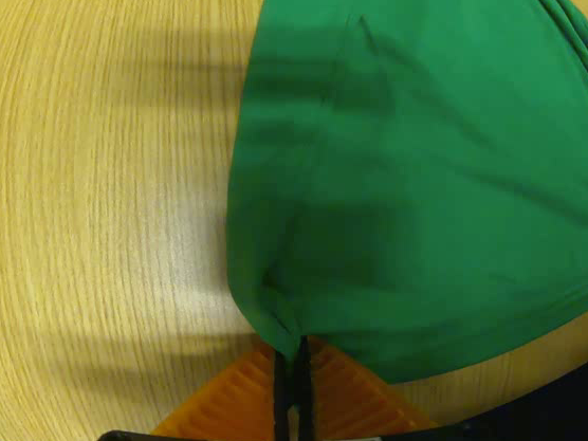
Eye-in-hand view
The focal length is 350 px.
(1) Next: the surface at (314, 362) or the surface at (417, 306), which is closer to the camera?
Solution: the surface at (314, 362)
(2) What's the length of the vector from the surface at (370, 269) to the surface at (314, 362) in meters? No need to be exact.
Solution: ~0.06 meters
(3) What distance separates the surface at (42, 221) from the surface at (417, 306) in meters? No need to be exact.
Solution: ~0.20 meters
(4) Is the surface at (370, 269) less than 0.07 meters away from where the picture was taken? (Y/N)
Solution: N
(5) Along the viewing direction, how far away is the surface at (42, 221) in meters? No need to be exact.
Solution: ~0.14 meters
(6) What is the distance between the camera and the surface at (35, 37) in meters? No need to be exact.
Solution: ~0.13 meters
